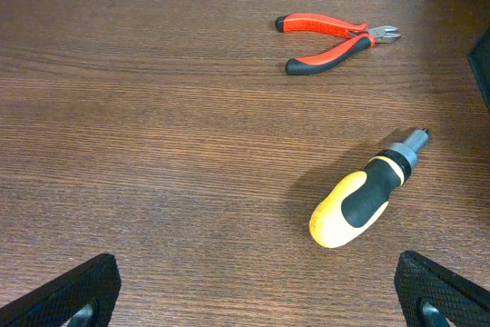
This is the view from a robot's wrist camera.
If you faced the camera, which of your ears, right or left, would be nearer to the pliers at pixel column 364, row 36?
left
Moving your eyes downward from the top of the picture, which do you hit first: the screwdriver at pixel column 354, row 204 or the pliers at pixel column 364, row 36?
the pliers
